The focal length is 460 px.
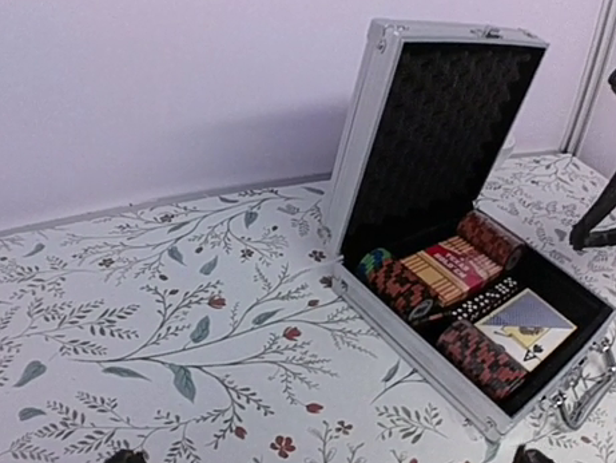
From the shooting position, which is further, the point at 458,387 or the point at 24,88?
the point at 24,88

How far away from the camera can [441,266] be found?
417 mm

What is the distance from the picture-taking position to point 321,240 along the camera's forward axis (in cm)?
48.0

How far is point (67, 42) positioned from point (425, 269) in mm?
426

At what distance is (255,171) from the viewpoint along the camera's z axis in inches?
22.92

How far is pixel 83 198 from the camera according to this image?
503mm

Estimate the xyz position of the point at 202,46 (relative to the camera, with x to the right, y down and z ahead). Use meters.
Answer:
(-0.116, -0.203, 0.464)

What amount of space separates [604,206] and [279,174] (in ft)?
1.347

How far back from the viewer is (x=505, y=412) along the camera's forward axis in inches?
11.05

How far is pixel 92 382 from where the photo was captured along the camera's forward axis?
311mm

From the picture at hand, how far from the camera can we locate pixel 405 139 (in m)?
0.368

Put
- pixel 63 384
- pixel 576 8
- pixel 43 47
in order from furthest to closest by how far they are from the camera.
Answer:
pixel 576 8 → pixel 43 47 → pixel 63 384

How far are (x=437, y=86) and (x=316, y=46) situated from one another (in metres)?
0.223

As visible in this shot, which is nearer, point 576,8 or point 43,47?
point 43,47

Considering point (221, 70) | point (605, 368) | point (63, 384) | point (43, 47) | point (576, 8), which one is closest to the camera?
point (63, 384)

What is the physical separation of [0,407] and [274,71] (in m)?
0.445

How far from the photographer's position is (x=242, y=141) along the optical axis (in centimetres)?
55.1

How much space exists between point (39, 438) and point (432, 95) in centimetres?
39.8

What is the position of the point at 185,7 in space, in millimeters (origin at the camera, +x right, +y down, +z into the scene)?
(-131, -237, 432)

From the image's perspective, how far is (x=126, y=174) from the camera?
51.2cm

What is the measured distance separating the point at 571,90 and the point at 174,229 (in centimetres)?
74.8

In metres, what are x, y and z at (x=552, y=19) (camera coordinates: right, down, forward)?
(0.402, -0.358, 0.629)

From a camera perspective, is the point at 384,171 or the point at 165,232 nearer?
the point at 384,171
